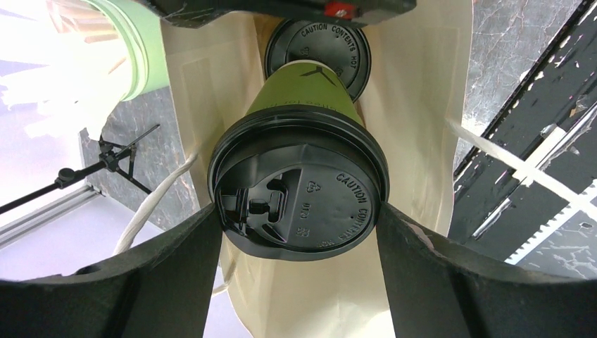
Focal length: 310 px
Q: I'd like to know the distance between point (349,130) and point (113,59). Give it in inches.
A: 11.0
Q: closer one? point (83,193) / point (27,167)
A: point (27,167)
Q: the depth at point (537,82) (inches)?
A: 12.2
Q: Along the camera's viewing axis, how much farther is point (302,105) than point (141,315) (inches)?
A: 2.2
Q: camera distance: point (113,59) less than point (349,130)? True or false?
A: False
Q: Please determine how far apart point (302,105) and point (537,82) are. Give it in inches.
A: 12.3
